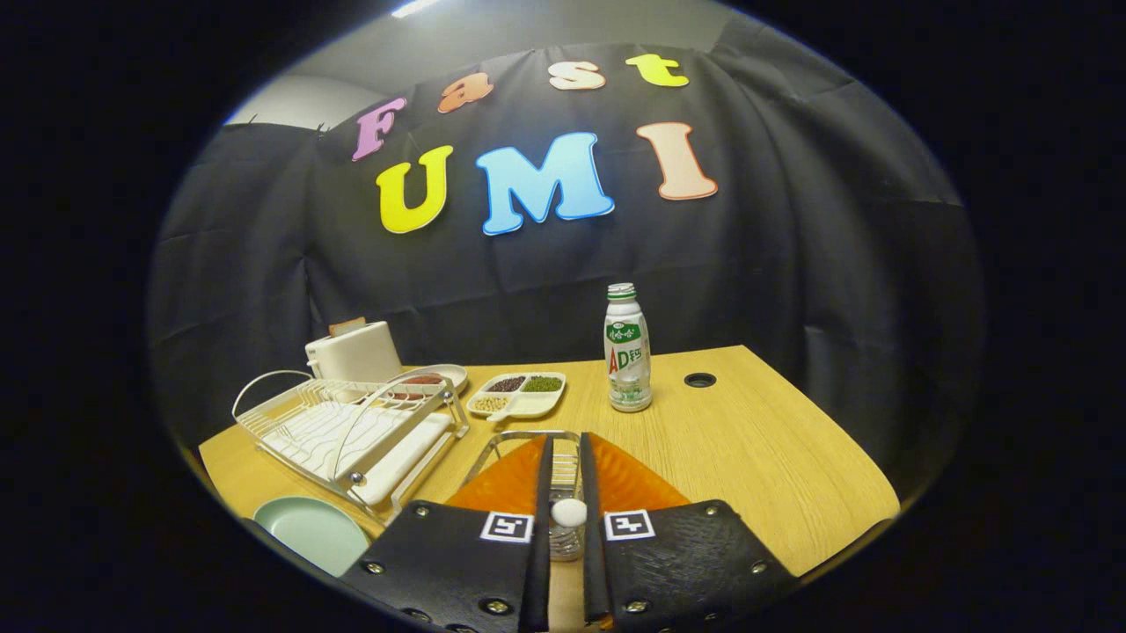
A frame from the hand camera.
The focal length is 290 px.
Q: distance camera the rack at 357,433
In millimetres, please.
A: 324
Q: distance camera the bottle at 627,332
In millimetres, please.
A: 353
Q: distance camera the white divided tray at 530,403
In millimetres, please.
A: 427
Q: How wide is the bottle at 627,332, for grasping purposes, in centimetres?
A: 5.8
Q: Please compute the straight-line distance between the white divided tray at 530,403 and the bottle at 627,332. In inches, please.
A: 7.8
